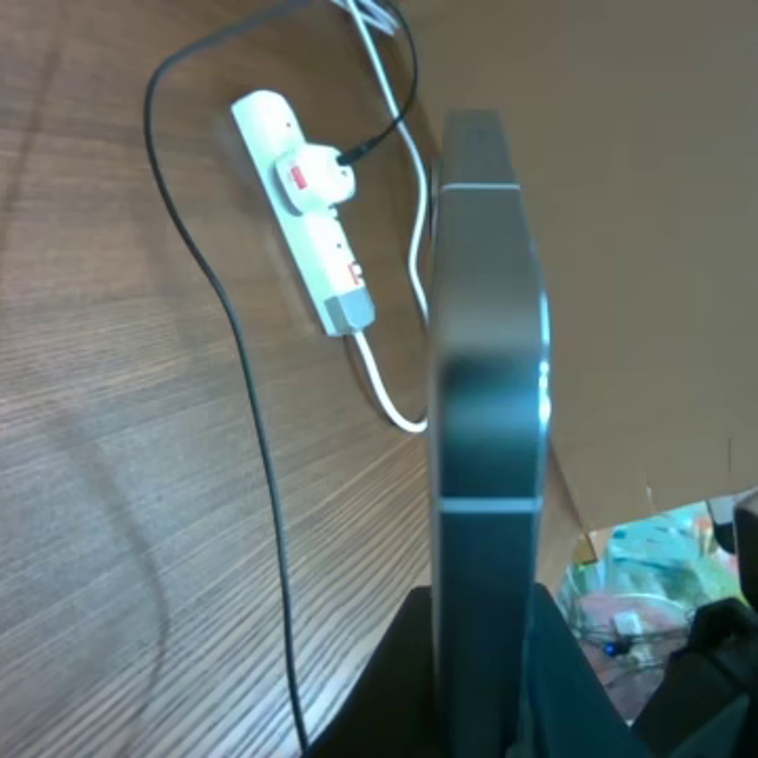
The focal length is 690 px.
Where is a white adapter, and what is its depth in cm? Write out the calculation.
Location: (306, 182)
Edge pixels: (270, 92), (368, 322)
Size in pixels = √((368 - 270)² + (322 - 92)²) = 250 px
Real size ≈ 20.1 cm
Depth = focal length × real size / size in pixels = 690 × 20.1 / 250 = 55.5 cm
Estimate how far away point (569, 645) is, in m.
0.074
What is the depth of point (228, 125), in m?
0.533
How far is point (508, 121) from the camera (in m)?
0.900
